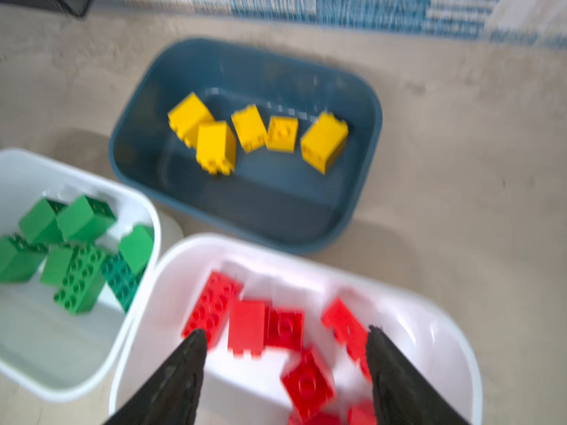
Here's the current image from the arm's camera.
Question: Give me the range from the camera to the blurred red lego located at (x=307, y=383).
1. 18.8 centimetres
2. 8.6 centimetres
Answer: 1

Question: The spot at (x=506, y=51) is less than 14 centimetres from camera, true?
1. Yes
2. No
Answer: 2

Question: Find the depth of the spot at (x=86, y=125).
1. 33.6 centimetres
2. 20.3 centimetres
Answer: 1

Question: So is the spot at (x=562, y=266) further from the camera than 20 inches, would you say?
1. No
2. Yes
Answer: 1

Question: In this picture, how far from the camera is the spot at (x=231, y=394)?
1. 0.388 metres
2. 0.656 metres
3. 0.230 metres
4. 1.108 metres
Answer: 3

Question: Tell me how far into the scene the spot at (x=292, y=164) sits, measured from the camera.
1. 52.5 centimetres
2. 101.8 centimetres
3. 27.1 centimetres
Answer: 3

